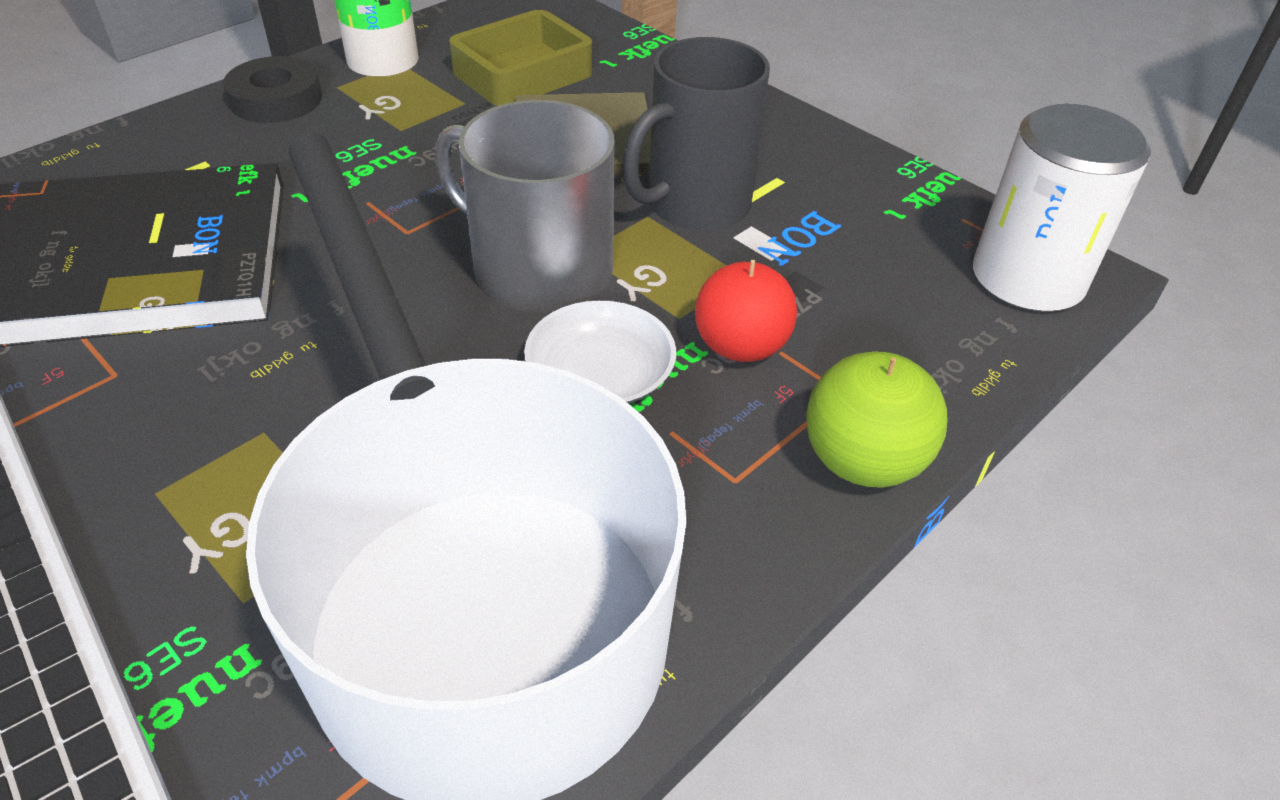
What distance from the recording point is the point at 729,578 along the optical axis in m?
0.477

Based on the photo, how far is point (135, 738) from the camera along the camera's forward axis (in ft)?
1.306

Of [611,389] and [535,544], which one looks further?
[611,389]

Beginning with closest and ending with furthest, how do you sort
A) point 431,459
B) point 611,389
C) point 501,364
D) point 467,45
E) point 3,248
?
point 501,364
point 431,459
point 611,389
point 3,248
point 467,45

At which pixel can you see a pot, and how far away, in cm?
[465,554], 47.7 cm

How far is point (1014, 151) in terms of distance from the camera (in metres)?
0.581

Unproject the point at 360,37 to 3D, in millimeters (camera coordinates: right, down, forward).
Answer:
(-226, -294, 786)

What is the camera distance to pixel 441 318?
1.977ft

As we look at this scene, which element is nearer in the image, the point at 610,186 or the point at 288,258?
the point at 610,186

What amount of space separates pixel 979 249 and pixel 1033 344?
75mm

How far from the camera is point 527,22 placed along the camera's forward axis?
0.834 metres

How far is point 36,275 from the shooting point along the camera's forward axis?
0.589 m

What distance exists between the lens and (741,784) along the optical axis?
3.395 feet

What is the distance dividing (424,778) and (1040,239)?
0.456 meters

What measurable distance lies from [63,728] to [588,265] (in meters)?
0.359

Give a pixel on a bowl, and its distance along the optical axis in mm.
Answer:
[605,346], 584 mm

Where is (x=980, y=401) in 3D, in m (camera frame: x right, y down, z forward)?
(0.199, 0.001, 0.566)

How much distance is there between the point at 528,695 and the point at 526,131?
0.394 metres

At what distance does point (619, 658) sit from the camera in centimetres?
35.0
